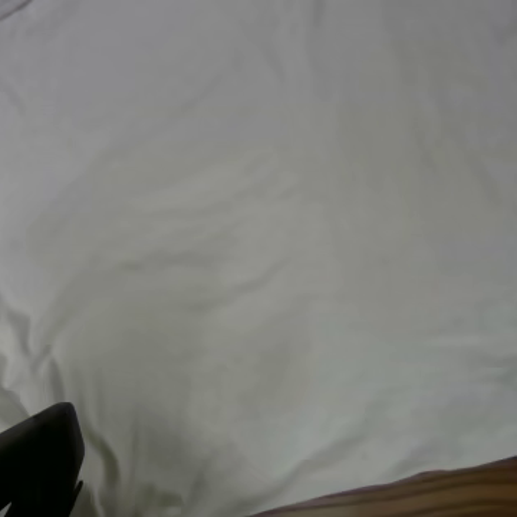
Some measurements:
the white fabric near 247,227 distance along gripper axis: 0.24 m.
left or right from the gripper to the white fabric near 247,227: Left.
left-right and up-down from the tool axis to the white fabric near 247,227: Left 0.05 m, down 0.05 m.
